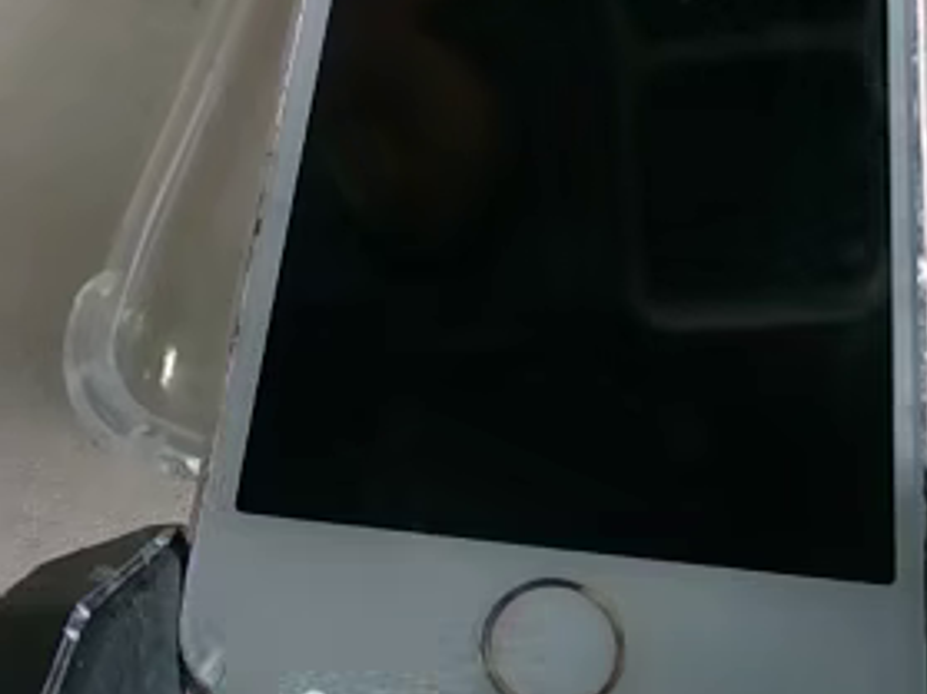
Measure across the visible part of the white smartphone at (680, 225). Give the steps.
Physical size ≈ 5.3 cm
Edge pixels: (270, 178), (917, 253)
Size in the image = sqrt((917 - 270)^2 + (253 - 178)^2) = 651 px
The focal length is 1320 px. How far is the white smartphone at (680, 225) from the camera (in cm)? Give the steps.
Depth = focal length * physical size / size in the image = 1320 * 5.3 / 651 = 10.7 cm
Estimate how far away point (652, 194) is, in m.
0.106
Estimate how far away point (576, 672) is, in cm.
9.3
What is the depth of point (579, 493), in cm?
9.8
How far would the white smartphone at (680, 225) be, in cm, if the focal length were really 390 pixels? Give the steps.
Depth = focal length * physical size / size in the image = 390 * 5.3 / 651 = 3.2 cm
